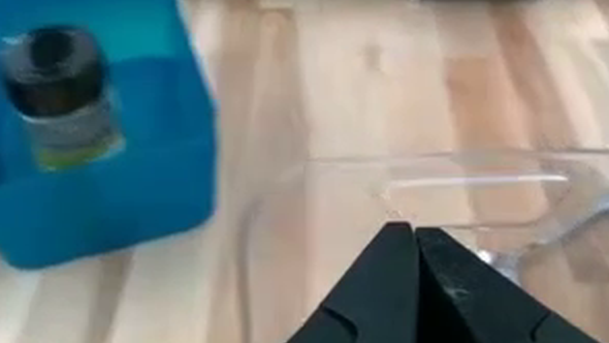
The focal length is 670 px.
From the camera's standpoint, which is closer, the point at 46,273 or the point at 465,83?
the point at 46,273

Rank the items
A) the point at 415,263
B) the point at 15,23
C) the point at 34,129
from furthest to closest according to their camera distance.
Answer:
the point at 15,23 > the point at 34,129 > the point at 415,263

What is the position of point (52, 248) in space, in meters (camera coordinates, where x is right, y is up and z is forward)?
(-0.123, -0.038, 0.342)

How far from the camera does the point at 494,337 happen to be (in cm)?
6.7

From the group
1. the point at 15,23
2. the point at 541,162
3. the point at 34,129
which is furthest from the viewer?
the point at 15,23

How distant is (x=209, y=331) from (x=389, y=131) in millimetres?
167

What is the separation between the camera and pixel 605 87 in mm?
435

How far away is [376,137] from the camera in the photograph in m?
0.411

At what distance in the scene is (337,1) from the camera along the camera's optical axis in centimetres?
52.5

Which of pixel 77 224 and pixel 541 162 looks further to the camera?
pixel 541 162

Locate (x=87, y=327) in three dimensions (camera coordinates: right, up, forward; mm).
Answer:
(-100, -72, 324)

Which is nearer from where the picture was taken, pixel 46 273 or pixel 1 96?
pixel 46 273

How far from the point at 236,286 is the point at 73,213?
0.085 meters

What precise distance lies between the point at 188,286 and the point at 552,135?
234 mm

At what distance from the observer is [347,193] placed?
14.92 inches

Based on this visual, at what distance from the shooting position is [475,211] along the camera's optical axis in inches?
14.35

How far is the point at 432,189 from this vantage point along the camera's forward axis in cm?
37.7

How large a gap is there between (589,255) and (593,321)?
40mm

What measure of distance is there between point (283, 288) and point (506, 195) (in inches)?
5.37

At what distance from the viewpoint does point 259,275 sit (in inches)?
13.42

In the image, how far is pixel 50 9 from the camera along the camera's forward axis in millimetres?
433

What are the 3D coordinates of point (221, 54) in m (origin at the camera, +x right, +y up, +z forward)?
(-0.057, 0.083, 0.478)

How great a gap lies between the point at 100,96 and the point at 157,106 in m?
0.130
